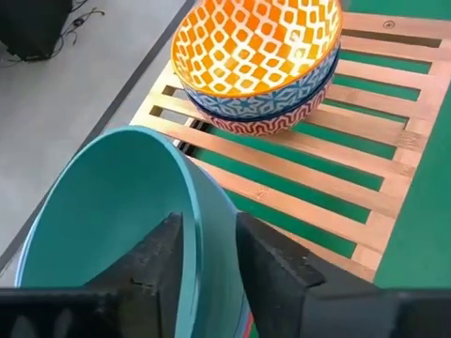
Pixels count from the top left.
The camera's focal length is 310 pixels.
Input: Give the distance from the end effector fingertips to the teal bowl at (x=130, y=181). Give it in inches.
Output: 3.5
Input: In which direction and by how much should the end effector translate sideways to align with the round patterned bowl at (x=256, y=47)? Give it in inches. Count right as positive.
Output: +2.1
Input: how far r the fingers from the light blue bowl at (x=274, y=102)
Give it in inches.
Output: 4.7
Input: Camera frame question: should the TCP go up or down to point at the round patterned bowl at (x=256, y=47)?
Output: up
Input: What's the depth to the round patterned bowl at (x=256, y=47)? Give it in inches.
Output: 10.2
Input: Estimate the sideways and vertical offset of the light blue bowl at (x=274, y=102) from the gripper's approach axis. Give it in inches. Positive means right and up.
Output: +1.9, +1.2
